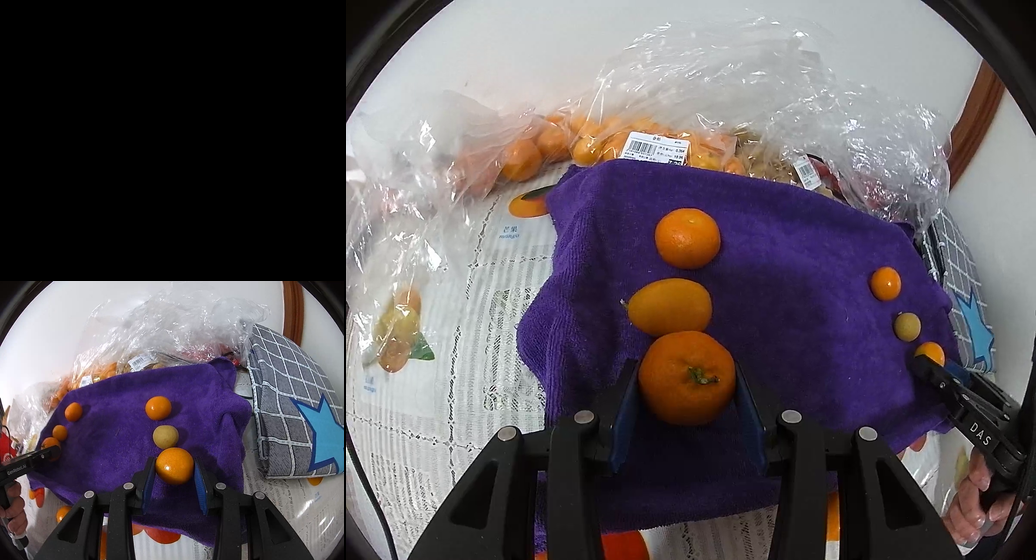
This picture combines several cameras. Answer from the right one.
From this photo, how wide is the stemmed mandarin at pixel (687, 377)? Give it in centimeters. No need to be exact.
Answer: About 4 cm
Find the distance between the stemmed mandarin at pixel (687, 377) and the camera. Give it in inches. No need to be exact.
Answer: About 4 in
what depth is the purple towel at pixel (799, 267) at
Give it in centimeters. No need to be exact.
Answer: About 19 cm
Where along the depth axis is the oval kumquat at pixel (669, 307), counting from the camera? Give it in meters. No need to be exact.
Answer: About 0.12 m
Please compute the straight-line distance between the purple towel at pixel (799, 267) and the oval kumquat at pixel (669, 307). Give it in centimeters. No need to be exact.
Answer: About 12 cm
